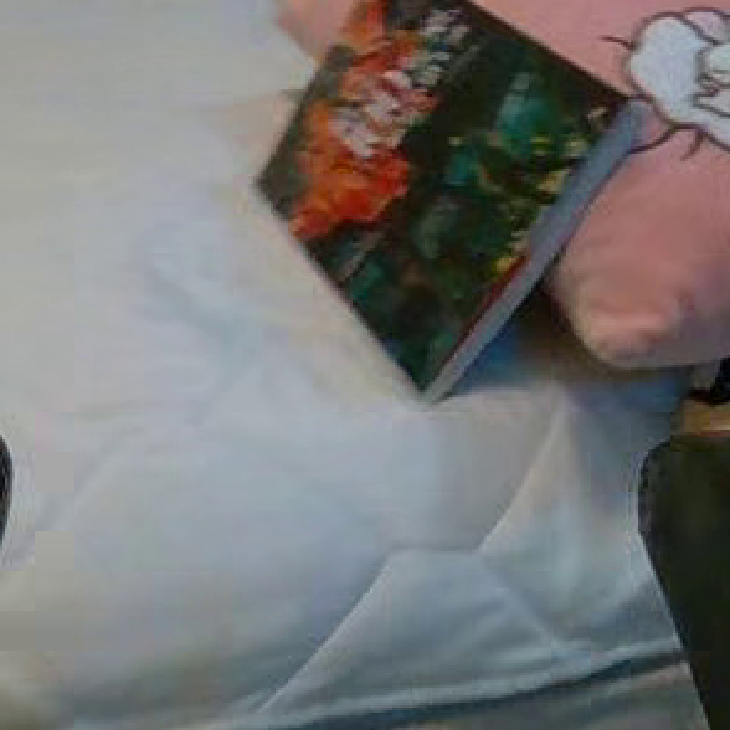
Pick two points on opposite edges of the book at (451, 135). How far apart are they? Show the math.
True span ≈ 13.6 cm
Edges: (340, 286), (525, 37)
Span in pixels = √((525 - 340)² + (286 - 37)²) = 310 px
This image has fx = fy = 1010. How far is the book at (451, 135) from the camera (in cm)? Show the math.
Depth = focal length · true span / span in pixels = 1010 · 13.6 / 310 = 44.3 cm
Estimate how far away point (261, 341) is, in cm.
45.9
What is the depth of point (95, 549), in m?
0.373
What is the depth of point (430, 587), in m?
0.381
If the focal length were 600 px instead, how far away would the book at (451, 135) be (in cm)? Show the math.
Depth = focal length · true span / span in pixels = 600 · 13.6 / 310 = 26.3 cm
